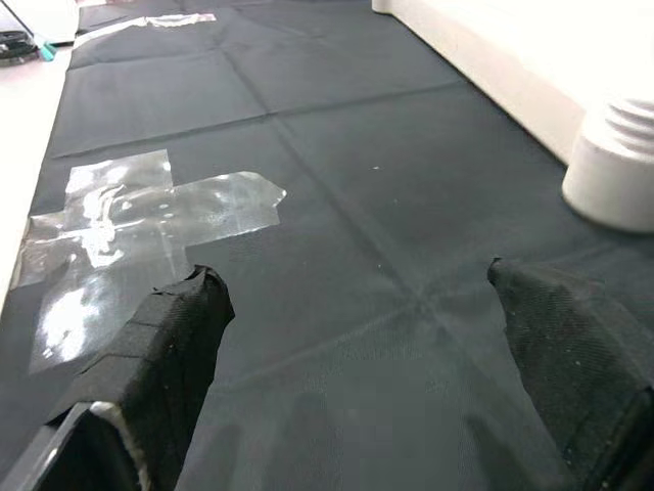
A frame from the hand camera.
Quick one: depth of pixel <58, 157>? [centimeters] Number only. 27.9
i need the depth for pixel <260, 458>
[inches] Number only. 5.0
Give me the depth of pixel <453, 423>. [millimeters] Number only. 133
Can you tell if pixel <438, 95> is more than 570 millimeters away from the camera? Nope.
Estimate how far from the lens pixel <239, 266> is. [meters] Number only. 0.193
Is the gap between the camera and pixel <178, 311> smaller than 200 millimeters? Yep.
